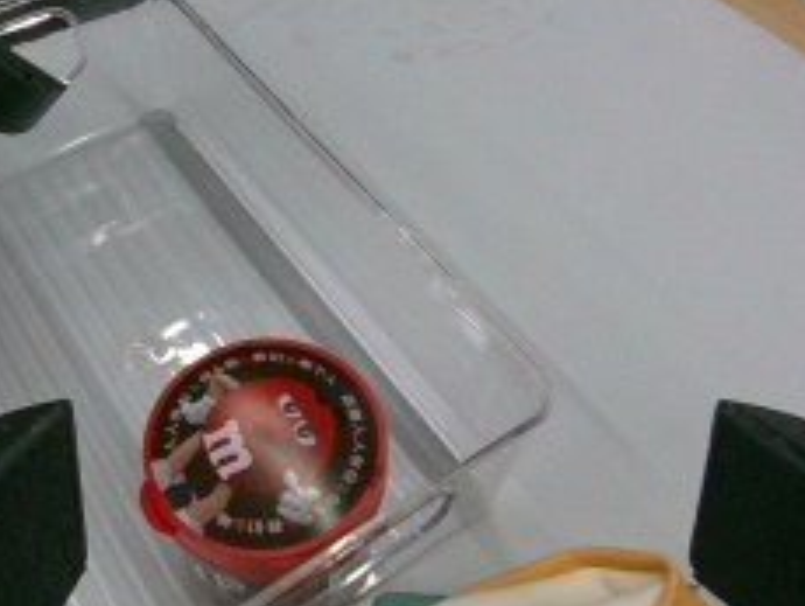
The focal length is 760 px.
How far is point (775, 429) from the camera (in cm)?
7.7
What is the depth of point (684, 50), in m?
0.407
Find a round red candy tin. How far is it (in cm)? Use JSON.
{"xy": [267, 432], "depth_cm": 19.8}
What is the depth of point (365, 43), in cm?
41.0
